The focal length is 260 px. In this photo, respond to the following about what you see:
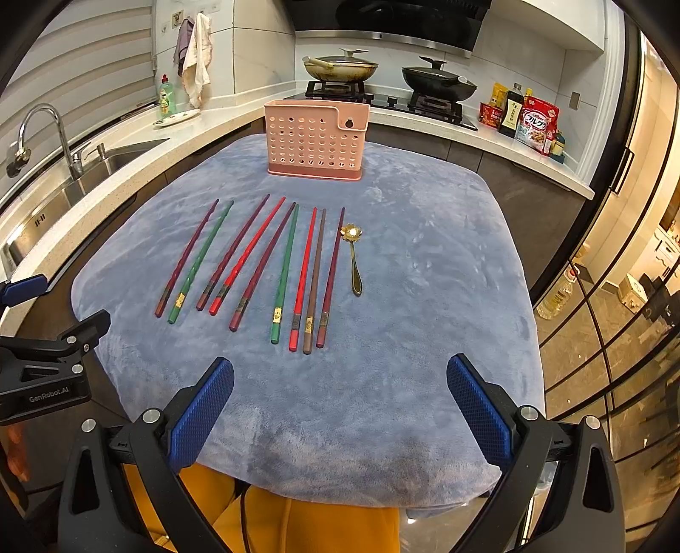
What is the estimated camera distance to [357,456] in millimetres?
184

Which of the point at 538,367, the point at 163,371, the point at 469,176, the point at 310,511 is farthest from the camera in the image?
the point at 469,176

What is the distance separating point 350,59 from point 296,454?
1.231 m

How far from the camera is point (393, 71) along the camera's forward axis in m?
1.008

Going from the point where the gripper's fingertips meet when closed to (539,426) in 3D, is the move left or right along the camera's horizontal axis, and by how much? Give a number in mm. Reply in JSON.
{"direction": "right", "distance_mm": 61}

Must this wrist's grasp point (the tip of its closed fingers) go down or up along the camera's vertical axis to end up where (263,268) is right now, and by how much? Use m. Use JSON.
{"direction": "up", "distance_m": 0.057}

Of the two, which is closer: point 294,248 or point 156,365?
point 156,365

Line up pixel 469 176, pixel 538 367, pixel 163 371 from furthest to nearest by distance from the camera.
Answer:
pixel 469 176 → pixel 538 367 → pixel 163 371

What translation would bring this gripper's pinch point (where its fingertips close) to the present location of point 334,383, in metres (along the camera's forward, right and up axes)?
(0.096, -0.008, -0.051)

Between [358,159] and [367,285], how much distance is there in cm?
27.1

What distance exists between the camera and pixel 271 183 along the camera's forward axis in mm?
452

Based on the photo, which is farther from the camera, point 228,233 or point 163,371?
point 228,233

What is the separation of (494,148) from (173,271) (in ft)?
3.112

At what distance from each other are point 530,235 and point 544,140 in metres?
0.447

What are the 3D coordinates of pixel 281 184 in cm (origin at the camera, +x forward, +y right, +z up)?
(44.8, -11.1, 18.4)

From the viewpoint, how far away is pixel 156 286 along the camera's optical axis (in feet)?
0.903

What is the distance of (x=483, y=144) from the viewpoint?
0.700 metres

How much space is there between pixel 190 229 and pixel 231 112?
64.7 cm

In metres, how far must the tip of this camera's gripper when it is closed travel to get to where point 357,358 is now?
0.120

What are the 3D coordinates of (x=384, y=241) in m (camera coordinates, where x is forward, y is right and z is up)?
(0.358, 0.059, 0.061)

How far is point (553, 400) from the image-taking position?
880 mm

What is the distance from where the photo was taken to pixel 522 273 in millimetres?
346

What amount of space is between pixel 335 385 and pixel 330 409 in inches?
0.92

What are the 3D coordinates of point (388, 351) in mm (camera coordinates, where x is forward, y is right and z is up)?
(252, 46, -64)

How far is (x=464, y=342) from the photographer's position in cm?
26.2

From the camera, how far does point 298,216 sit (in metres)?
0.384
